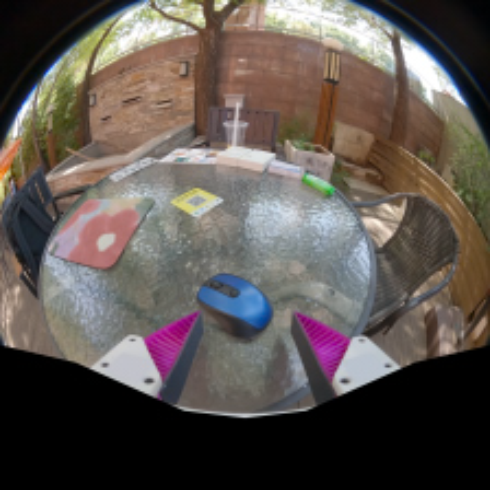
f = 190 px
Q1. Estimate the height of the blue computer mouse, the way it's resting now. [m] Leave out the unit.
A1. 0.032

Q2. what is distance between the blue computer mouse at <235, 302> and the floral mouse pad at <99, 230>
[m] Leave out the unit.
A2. 0.321

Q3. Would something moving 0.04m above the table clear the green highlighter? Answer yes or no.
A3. Yes.

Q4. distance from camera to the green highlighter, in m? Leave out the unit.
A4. 0.478

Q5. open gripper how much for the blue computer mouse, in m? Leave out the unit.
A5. 0.054

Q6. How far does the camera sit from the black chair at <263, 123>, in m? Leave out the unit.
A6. 1.075

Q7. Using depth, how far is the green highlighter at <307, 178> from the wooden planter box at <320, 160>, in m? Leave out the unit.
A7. 1.352

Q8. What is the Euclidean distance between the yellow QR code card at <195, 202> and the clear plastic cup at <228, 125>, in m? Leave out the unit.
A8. 0.363

